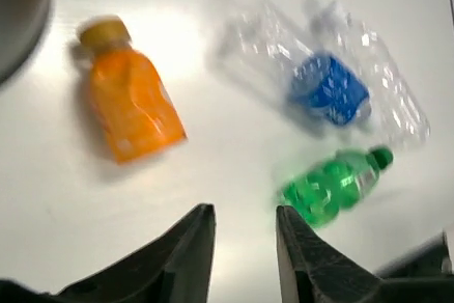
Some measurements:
Q: Distance of the orange bottle @ (139, 119) from the gripper fingertips? Reply in plain English.
A: 19.3 centimetres away.
